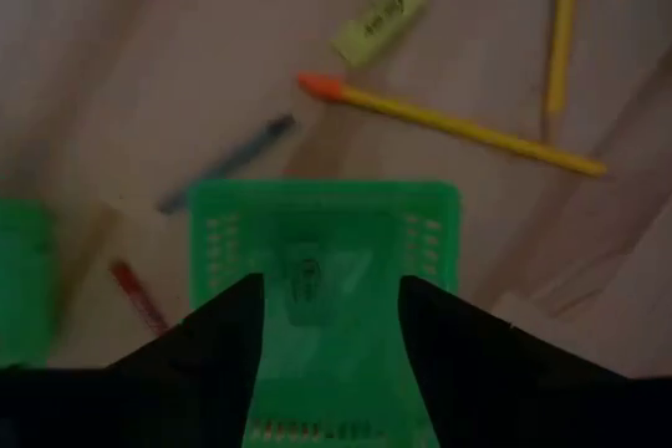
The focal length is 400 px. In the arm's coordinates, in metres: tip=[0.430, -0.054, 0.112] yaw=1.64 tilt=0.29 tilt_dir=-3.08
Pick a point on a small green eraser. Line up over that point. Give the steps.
Small green eraser: pixel (366, 35)
Where the gripper would land: (320, 250)
Offset right in the image: about 0.024 m
Offset up in the image: about 0.113 m
Image right, in the arm's axes = (cos(yaw), sin(yaw)) = (cos(1.64), sin(1.64)) = (-0.069, 0.998)
Image up, in the arm's axes = (-sin(yaw), cos(yaw)) = (-0.998, -0.069)
Move = offset right * image right + offset up * image up = 0.024 * (-0.069, 0.998) + 0.113 * (-0.998, -0.069) = (-0.114, 0.016) m
New position = tip + move = (0.430, -0.054) + (-0.114, 0.016) = (0.316, -0.038) m
Distance to move = sqrt((-0.114)^2 + 0.016^2) = 0.115 m
Lined up to begin with (within 0.02 m)? 0.115 >= 0.02, so no
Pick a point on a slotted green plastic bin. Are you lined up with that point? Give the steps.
Slotted green plastic bin: pixel (332, 237)
Where the gripper would land: (320, 250)
Offset right in the image: about 0.007 m
Offset up in the image: about 0.008 m
Image right, in the arm's axes = (cos(yaw), sin(yaw)) = (cos(1.64), sin(1.64)) = (-0.069, 0.998)
Image up, in the arm's axes = (-sin(yaw), cos(yaw)) = (-0.998, -0.069)
Move = offset right * image right + offset up * image up = 0.007 * (-0.069, 0.998) + 0.008 * (-0.998, -0.069) = (-0.008, 0.006) m
New position = tip + move = (0.430, -0.054) + (-0.008, 0.006) = (0.422, -0.048) m
Distance to move = sqrt((-0.008)^2 + 0.006^2) = 0.010 m
Lined up (within 0.02 m)? 0.010 < 0.02, so yes
